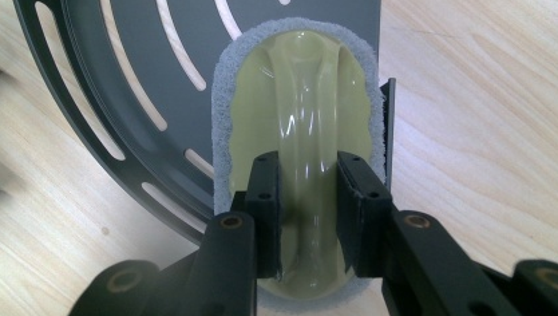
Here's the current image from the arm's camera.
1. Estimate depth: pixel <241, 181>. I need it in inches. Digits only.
4.6
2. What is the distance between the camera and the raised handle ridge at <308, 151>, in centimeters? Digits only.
9.3
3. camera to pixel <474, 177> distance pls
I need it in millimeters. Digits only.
197
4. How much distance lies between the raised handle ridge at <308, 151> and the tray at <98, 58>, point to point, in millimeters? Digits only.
190
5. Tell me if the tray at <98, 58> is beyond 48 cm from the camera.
No.
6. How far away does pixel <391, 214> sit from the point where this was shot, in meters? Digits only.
0.074
